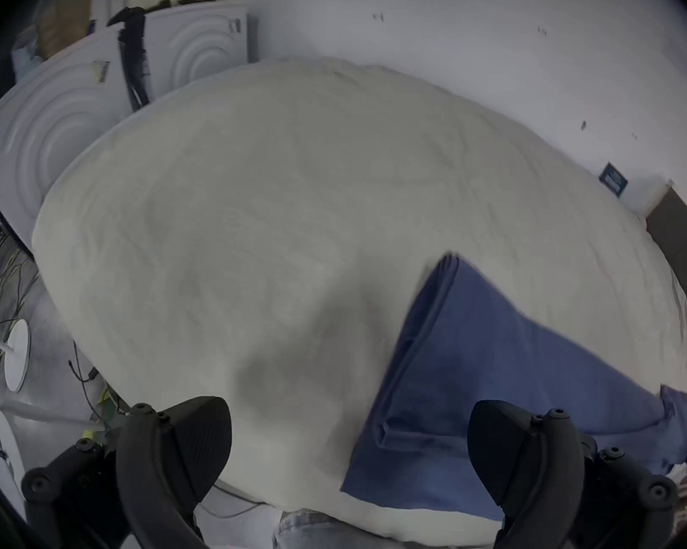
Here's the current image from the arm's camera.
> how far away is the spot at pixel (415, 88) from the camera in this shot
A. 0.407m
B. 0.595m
B
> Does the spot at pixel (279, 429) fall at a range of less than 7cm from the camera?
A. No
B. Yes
A
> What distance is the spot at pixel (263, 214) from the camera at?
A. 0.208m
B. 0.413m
A
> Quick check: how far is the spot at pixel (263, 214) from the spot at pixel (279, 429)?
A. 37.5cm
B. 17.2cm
B
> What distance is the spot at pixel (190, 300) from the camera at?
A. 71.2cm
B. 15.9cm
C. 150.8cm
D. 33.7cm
B
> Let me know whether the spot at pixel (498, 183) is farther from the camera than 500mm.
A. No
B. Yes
A
